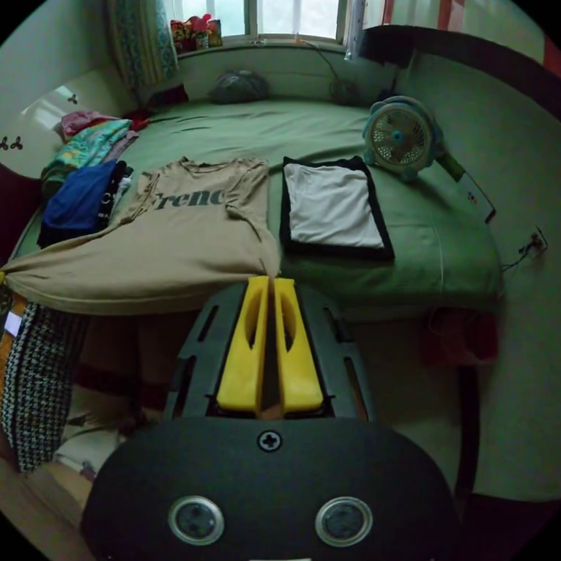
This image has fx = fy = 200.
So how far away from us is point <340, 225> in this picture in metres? ~0.528 m.
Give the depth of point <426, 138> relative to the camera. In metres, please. ~0.534 m.
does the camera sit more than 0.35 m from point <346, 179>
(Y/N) Y.
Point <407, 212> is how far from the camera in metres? ~0.605 m.
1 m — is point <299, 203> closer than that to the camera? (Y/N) Y.
